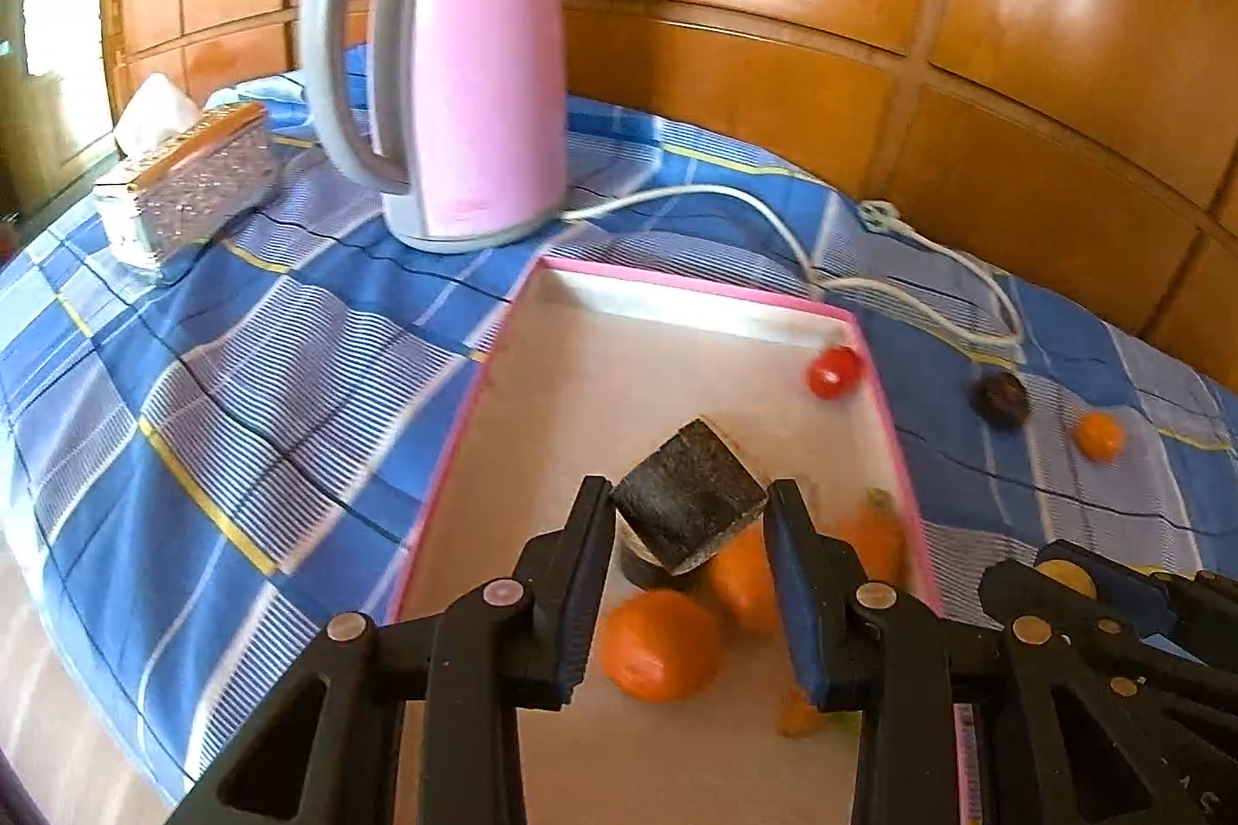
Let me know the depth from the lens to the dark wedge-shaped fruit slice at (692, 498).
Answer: 3.9 in
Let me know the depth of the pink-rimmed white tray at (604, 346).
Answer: 11.0 in
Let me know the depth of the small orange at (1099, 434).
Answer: 11.0 in
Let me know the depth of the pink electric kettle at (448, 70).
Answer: 9.8 in
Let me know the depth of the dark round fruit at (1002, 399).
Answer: 11.4 in
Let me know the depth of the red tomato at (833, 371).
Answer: 10.6 in
